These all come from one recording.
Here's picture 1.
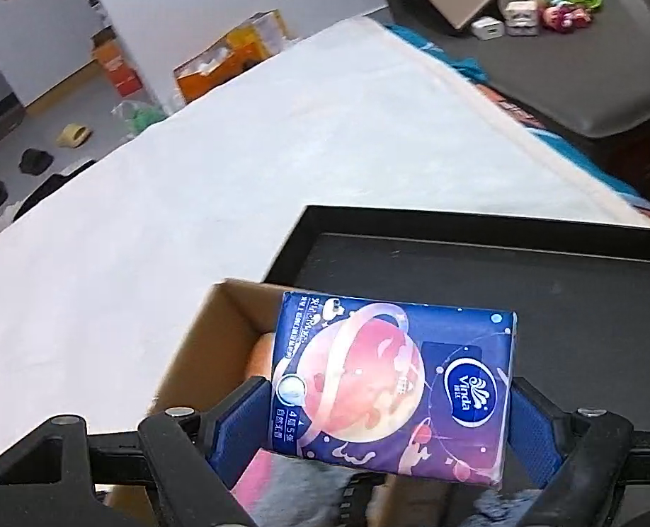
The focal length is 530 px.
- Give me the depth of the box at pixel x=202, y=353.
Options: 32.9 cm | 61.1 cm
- 32.9 cm
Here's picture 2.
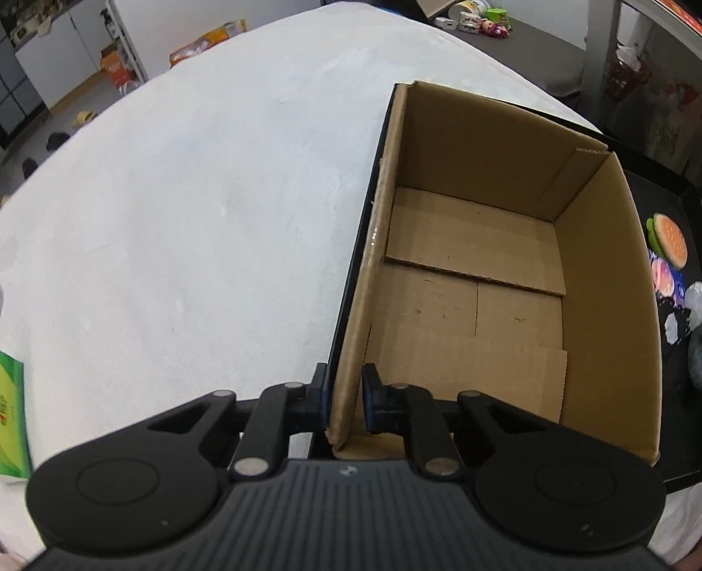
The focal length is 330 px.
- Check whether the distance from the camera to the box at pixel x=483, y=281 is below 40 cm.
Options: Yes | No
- Yes
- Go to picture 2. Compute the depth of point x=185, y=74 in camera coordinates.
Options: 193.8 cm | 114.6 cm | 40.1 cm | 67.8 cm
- 40.1 cm
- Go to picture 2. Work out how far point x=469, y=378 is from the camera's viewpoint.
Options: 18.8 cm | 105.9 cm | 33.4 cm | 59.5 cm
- 18.8 cm
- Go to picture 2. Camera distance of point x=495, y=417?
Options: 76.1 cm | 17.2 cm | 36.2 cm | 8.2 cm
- 8.2 cm
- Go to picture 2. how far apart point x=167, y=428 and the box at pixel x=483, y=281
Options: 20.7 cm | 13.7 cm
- 20.7 cm
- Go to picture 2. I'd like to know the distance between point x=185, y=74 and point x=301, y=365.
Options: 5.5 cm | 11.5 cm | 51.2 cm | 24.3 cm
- 51.2 cm
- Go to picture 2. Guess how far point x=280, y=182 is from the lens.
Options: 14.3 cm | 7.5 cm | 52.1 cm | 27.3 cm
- 27.3 cm
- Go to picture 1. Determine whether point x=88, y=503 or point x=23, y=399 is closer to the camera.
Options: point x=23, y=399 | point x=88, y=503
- point x=88, y=503
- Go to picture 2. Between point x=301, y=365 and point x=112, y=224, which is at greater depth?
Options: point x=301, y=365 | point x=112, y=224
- point x=112, y=224
